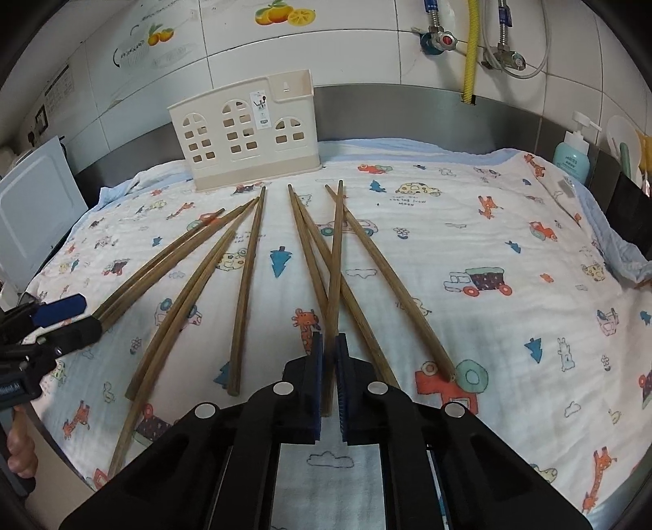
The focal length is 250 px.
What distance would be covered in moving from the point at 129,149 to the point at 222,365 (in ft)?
1.804

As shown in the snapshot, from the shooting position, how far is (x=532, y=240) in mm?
189

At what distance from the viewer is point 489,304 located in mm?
148

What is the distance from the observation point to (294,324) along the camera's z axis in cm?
15.7

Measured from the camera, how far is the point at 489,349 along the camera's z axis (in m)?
0.126

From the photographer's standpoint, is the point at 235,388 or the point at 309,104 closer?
the point at 235,388

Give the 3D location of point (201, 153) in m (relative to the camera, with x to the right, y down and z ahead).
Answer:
(-0.170, -0.170, 0.282)

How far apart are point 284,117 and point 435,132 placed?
26.8cm

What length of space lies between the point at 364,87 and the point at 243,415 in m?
0.438

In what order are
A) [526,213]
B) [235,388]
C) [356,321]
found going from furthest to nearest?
[526,213], [356,321], [235,388]

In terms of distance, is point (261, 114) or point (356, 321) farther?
point (261, 114)

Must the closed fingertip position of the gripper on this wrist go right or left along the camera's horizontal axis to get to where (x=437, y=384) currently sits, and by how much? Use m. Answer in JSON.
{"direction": "right", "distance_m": 0.060}

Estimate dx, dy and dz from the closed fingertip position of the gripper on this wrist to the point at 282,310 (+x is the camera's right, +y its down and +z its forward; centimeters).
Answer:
(-3.0, -1.5, 3.6)

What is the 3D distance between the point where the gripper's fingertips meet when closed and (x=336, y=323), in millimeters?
23

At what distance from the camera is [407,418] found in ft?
0.204

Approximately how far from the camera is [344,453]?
10.0 cm

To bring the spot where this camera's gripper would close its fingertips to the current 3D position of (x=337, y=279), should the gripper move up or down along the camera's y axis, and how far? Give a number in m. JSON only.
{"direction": "up", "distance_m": 0.035}

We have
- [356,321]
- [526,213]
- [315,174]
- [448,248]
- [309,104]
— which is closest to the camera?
[356,321]

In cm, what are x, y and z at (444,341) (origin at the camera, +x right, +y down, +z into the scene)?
(7.1, 3.9, 13.5)

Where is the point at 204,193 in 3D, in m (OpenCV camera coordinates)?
(-0.174, -0.120, 0.317)

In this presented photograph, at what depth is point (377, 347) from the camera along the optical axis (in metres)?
0.136

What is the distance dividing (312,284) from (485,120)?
441 millimetres

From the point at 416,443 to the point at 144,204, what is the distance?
478 mm

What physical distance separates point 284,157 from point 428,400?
1.023 feet

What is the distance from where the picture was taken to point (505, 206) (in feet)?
0.754

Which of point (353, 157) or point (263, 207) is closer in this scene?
point (263, 207)

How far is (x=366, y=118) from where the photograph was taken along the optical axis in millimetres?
354
